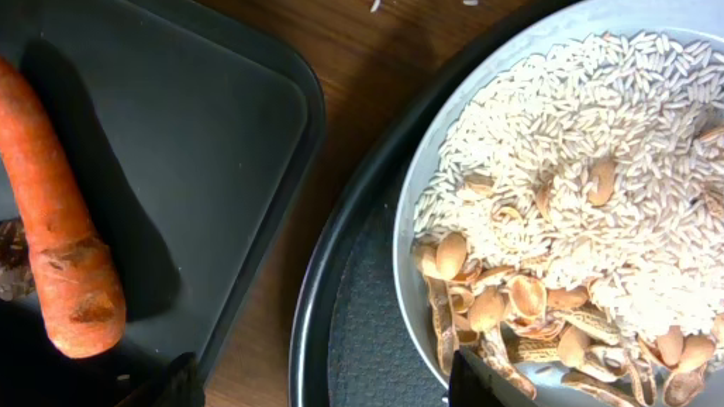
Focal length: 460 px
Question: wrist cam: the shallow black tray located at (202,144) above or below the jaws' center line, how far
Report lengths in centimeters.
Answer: 1.3 centimetres up

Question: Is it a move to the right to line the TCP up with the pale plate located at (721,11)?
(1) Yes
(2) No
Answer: (1) Yes

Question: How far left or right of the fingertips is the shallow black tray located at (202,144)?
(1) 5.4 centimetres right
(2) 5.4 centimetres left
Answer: (2) 5.4 centimetres left

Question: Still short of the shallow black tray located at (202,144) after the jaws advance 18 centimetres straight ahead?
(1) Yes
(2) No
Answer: (2) No

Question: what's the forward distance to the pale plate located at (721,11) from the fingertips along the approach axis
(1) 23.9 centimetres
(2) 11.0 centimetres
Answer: (2) 11.0 centimetres

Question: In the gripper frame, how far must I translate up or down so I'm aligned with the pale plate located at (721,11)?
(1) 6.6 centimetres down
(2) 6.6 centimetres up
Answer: (2) 6.6 centimetres up

